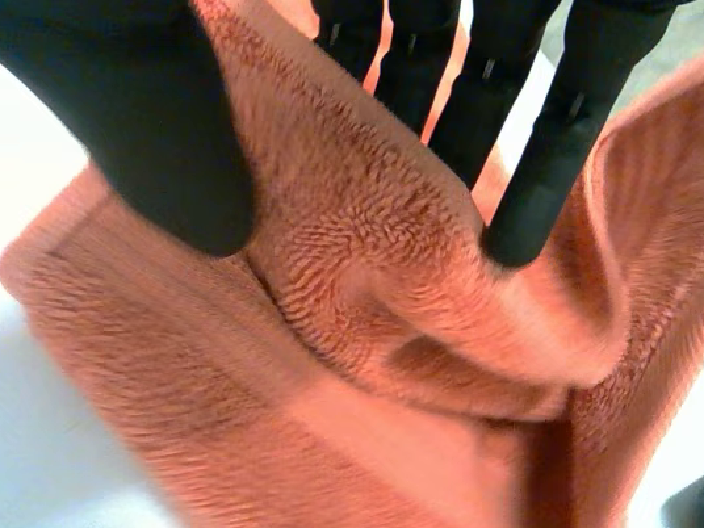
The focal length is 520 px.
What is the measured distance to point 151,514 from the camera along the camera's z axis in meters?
0.120

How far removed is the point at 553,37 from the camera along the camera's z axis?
608mm

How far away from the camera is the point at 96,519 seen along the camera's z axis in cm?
11.3

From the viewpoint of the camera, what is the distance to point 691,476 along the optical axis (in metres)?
0.286

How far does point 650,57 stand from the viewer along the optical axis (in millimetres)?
548

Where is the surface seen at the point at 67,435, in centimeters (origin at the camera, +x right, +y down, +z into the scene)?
(-6.5, 3.9, 11.8)

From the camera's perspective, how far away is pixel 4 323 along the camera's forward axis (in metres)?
0.122

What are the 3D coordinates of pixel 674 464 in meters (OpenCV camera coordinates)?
(0.177, 0.110, 0.282)

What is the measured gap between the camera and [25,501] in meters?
0.108

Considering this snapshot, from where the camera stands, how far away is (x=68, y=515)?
111 millimetres

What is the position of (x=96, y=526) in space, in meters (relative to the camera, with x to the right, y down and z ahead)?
(-0.056, 0.058, 0.113)

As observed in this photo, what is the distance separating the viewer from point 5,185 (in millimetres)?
140
